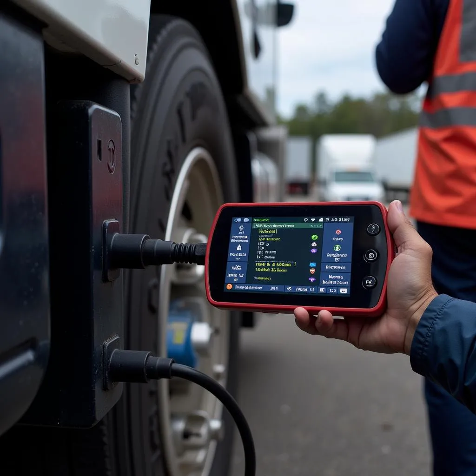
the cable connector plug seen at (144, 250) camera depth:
958 mm
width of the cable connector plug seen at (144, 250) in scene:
36 mm
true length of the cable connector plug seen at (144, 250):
111 mm
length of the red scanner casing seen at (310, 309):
209 mm
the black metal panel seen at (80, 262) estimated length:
334 mm
